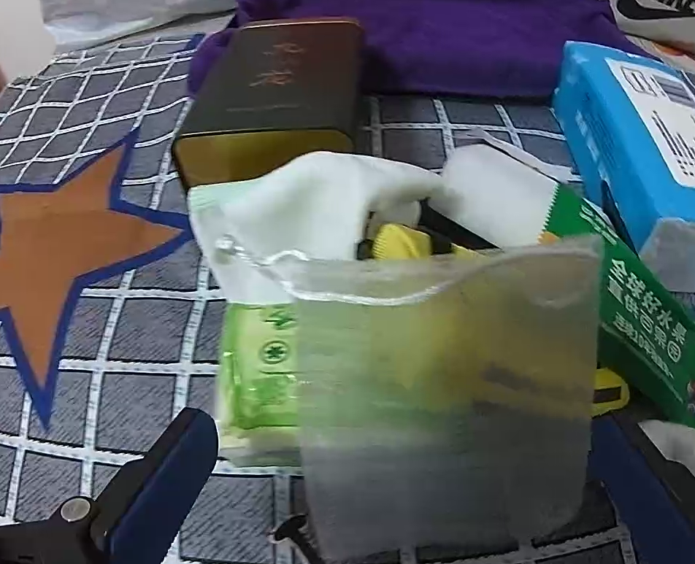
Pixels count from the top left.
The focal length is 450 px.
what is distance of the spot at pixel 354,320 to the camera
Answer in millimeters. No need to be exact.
104
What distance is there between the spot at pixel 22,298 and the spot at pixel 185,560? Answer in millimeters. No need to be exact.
164
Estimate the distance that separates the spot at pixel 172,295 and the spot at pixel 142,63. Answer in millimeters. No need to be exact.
263
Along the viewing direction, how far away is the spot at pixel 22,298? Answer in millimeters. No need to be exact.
199
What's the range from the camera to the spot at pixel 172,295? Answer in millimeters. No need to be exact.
198
